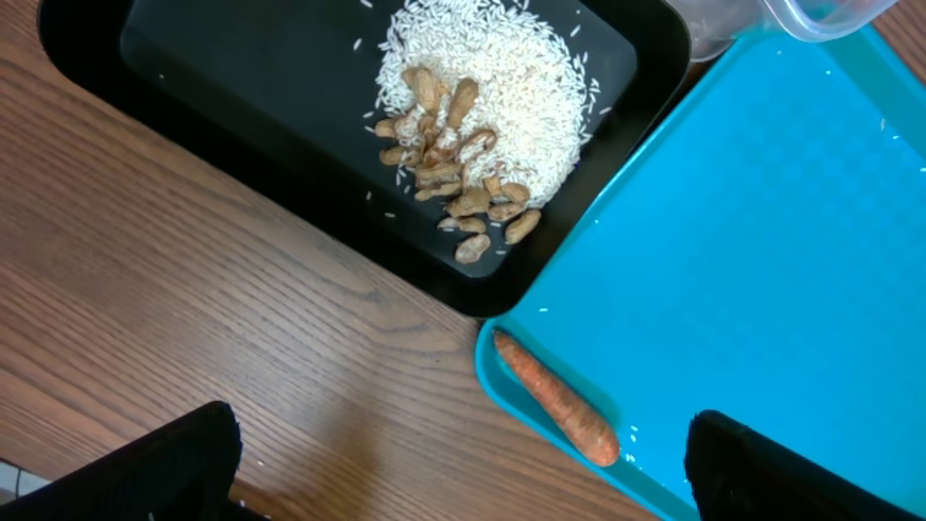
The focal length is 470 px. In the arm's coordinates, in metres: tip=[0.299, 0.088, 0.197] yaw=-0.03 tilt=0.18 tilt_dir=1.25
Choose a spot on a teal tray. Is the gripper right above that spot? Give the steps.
Teal tray: pixel (725, 297)
Going straight down, the gripper lands at: (447, 226)
Offset right in the image ~ 0.186 m
Offset up in the image ~ -0.049 m
Image right, in the arm's axes = (cos(yaw), sin(yaw)) = (cos(-0.03), sin(-0.03)) = (1.000, -0.030)
Image up, in the arm's axes = (-sin(yaw), cos(yaw)) = (0.030, 1.000)
Move = offset right * image right + offset up * image up = 0.186 * (1.000, -0.030) + (-0.049) * (0.030, 1.000) = (0.185, -0.055) m
Goal = tip + move = (0.299, 0.088) + (0.185, -0.055) = (0.484, 0.033) m
Distance to move = sqrt(0.185**2 + (-0.055)**2) = 0.193 m
Lined up (within 0.02 m)? 0.193 >= 0.02, so no
